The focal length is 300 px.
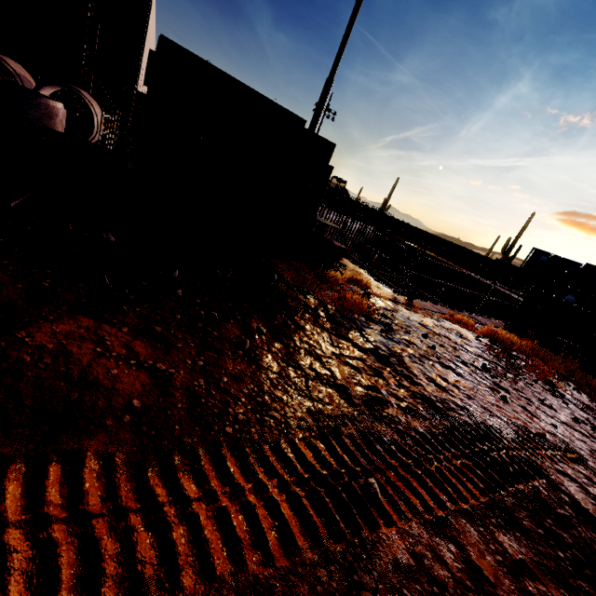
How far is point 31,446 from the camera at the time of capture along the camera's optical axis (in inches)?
61.3

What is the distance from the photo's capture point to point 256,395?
8.52ft

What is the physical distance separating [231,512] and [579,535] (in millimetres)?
3135

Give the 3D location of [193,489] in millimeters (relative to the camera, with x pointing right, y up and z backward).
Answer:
(-589, -1077, -1677)

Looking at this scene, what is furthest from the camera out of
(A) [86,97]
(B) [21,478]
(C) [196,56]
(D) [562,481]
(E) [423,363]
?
(A) [86,97]

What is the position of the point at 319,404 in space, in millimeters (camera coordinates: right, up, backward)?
(217, -1057, -2953)

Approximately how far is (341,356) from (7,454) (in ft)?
10.7

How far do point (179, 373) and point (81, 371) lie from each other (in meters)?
0.66

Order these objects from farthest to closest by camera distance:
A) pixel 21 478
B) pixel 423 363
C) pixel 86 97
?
pixel 86 97
pixel 423 363
pixel 21 478

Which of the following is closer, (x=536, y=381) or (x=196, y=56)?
(x=536, y=381)

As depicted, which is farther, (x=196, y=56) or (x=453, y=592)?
(x=196, y=56)

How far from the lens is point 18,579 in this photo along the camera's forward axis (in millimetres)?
1128

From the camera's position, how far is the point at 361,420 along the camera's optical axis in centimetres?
301

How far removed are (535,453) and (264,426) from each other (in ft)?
11.1

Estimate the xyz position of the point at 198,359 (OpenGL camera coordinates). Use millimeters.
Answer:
(-904, -564, -2715)

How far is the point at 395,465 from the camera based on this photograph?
2449 millimetres

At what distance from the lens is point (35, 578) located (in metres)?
1.17

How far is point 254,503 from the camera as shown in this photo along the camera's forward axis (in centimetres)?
170

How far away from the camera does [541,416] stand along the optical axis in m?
4.85

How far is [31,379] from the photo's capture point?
1.84 meters

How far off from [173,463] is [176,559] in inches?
20.0

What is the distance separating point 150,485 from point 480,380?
17.6 ft
